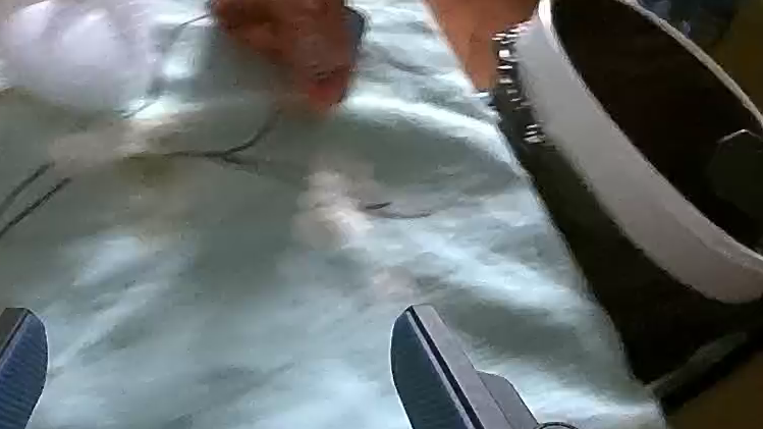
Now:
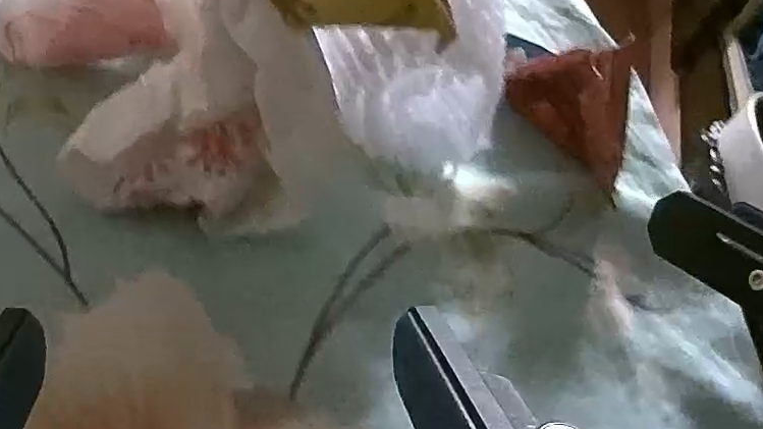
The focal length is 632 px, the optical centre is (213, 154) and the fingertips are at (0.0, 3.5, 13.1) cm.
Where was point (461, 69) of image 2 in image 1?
[82, 7]
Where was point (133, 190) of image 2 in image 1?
out of view
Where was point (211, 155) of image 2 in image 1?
out of view
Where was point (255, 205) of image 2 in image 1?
out of view
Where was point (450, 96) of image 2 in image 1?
[89, 33]
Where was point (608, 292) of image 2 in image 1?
[332, 203]
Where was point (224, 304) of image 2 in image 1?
out of view
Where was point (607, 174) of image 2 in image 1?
[330, 86]
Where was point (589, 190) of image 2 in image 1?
[303, 103]
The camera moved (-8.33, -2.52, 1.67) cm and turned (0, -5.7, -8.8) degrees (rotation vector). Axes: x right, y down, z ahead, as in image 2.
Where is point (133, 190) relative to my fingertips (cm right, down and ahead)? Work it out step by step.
In image 1: out of view, so can't triangulate
Depth by eye ≈ 15.9 cm
Right of the camera = (x − centre x) × depth ÷ focal length = (133 − 213) × 15.9 ÷ 632 = -2.0 cm
Down from the camera = (y − centre y) × depth ÷ focal length = (190 − 154) × 15.9 ÷ 632 = 0.9 cm
From the fingertips = (right, down, depth) − fingertips = (-2.0, 0.9, 15.9) − (0.0, 3.5, 13.1) = (-2.0, -2.6, 2.8) cm
Between the fingers? no
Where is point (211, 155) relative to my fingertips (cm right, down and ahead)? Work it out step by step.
In image 1: out of view, so can't triangulate
Depth by eye ≈ 15.2 cm
Right of the camera = (x − centre x) × depth ÷ focal length = (211 − 213) × 15.2 ÷ 632 = 0.0 cm
Down from the camera = (y − centre y) × depth ÷ focal length = (155 − 154) × 15.2 ÷ 632 = 0.0 cm
From the fingertips = (right, down, depth) − fingertips = (0.0, 0.0, 15.2) − (0.0, 3.5, 13.1) = (0.0, -3.5, 2.1) cm
Between the fingers? no
